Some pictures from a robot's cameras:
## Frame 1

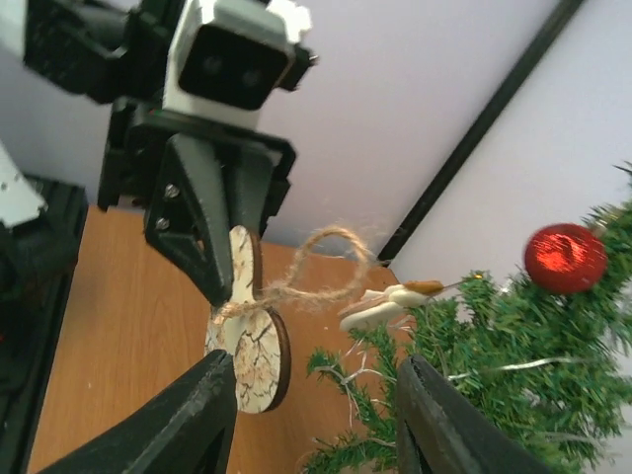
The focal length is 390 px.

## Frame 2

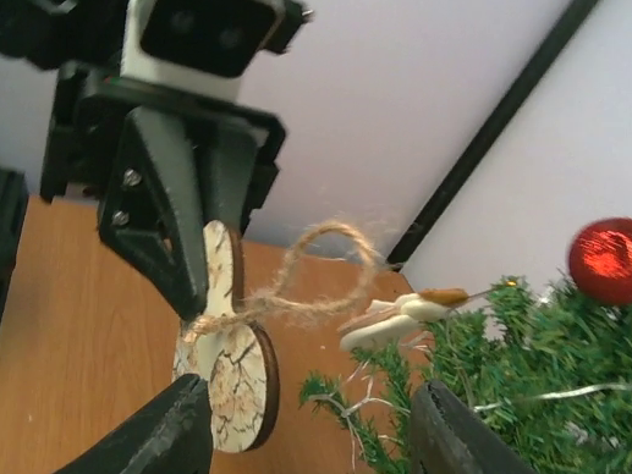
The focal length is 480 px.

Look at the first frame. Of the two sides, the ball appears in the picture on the right.
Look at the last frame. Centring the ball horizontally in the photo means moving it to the left.
